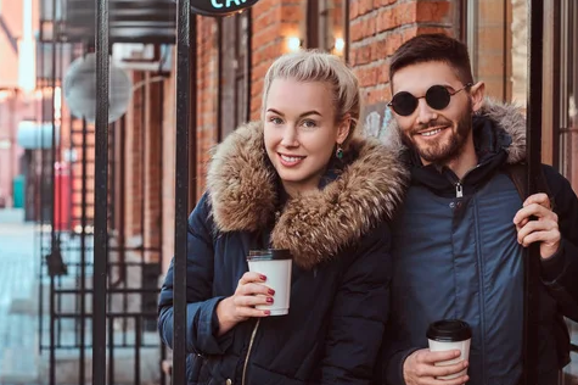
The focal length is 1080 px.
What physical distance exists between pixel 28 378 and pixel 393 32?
19.8 ft

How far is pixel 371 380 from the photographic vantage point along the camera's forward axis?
7.67 feet

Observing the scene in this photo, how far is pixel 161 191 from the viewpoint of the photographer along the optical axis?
517 inches

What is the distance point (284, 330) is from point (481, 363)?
0.42 m

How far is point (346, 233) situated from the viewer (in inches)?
88.6

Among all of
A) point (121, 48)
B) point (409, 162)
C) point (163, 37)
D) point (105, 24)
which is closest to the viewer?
point (105, 24)

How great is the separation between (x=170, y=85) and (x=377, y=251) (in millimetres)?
10611

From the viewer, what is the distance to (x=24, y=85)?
2686 centimetres

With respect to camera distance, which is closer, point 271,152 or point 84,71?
point 271,152

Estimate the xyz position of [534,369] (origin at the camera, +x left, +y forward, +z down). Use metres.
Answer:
(-0.50, 2.21, 0.36)

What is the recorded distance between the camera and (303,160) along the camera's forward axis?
2.33 meters

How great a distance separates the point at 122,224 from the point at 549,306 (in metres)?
8.89

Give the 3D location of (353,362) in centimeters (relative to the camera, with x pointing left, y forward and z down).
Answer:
(-13, 225, 35)

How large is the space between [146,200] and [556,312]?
478 inches

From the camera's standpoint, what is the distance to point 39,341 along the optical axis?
9462 millimetres

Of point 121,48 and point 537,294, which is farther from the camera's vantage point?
point 121,48

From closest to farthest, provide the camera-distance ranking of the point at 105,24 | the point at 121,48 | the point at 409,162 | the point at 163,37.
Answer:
the point at 105,24 < the point at 409,162 < the point at 163,37 < the point at 121,48

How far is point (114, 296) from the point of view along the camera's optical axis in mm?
13102

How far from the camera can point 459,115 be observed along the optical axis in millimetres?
2319

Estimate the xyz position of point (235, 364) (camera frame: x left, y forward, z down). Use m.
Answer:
(0.11, 2.30, 0.37)

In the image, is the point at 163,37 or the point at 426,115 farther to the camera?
the point at 163,37

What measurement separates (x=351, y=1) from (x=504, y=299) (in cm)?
282
